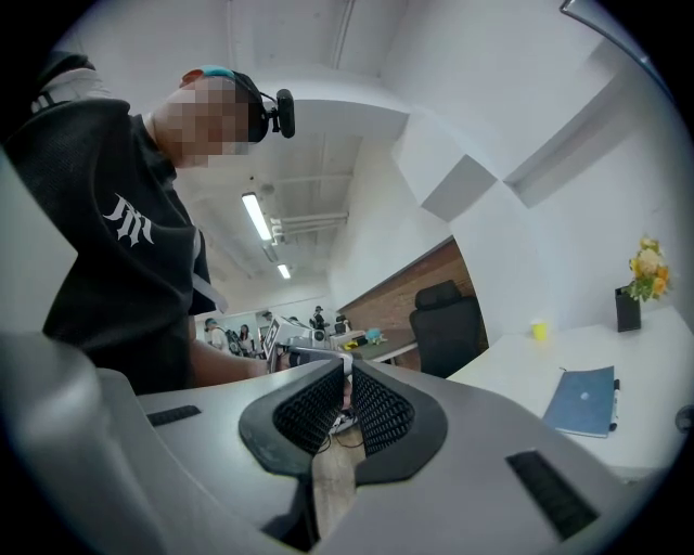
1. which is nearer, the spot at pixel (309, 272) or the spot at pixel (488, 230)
The spot at pixel (488, 230)
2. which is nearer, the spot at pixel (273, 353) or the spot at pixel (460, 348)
The spot at pixel (273, 353)
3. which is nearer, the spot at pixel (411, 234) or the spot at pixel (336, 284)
The spot at pixel (411, 234)
